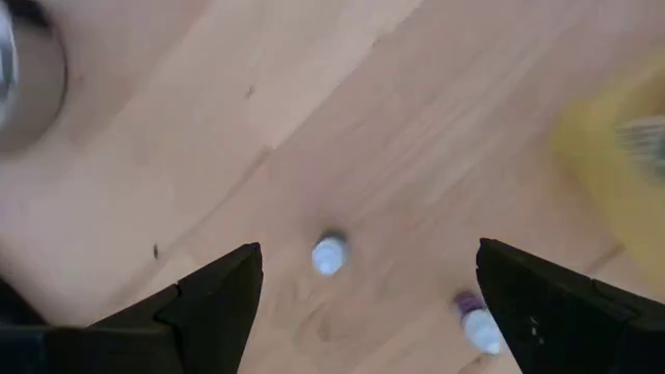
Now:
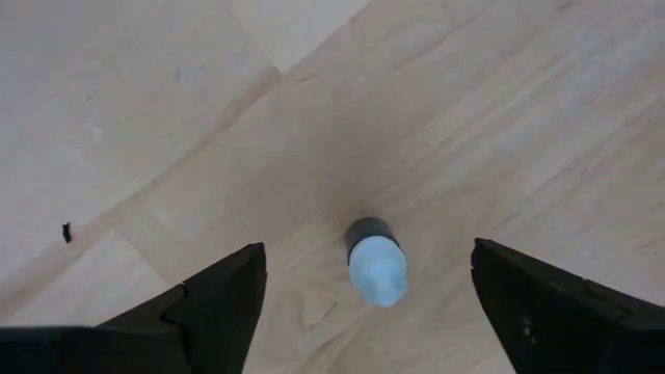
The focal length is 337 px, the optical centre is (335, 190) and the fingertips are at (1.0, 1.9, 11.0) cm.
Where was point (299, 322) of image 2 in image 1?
[296, 298]
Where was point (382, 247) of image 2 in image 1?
[338, 243]
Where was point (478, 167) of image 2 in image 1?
[398, 189]
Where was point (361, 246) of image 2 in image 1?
[324, 243]
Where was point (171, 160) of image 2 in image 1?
[214, 204]
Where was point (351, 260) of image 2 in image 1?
[318, 252]
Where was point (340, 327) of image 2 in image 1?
[321, 300]
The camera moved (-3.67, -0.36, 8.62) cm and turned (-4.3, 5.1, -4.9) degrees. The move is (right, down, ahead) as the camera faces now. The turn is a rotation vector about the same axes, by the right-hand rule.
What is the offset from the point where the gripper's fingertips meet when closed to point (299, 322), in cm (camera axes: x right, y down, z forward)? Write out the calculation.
In image 1: (296, 298)
Lens distortion: small
With the camera's turn undone = (296, 298) rotated by (4.3, -5.1, 4.9) degrees = (258, 267)
Parallax in y = 267 - 322 = -55 px
Pixels from centre = 267 - 190 = 77 px
Depth = (focal length × move down - pixels from centre × move ahead) / parallax = (337 × (-0.36) - 77 × 8.62) / (-55) = (-121.32 - 663.74) / (-55) = -785.06 / (-55) = 14.3 cm
Right of the camera = (x - centre x) × depth / focal length = (299 - 335) × 14.3 / 337 = -1.5 cm
Down from the camera = (y - centre y) × depth / focal length = (322 - 190) × 14.3 / 337 = 5.6 cm
From the fingertips = (right, down, depth) - fingertips = (-1.5, 5.6, 14.3) - (1.0, 1.9, 11.0) = (-2.5, 3.7, 3.3) cm
Between the fingers? no
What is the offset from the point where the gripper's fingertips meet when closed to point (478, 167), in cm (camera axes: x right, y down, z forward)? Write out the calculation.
In image 1: (398, 189)
Lens distortion: small
With the camera's turn undone = (398, 189) rotated by (4.3, -5.1, 4.9) degrees = (368, 168)
Parallax in x = 368 - 478 = -110 px
Pixels from centre = 368 - 335 = 33 px
Depth = (focal length × move right - pixels from centre × move ahead) / parallax = (337 × (-3.67) - 33 × 8.62) / (-110) = (-1236.79 - 284.46) / (-110) = -1521.25 / (-110) = 13.8 cm
Right of the camera = (x - centre x) × depth / focal length = (478 - 335) × 13.8 / 337 = 5.9 cm
Down from the camera = (y - centre y) × depth / focal length = (167 - 190) × 13.8 / 337 = -0.9 cm
From the fingertips = (right, down, depth) - fingertips = (5.9, -0.9, 13.8) - (1.0, 1.9, 11.0) = (4.9, -2.8, 2.8) cm
Between the fingers? no
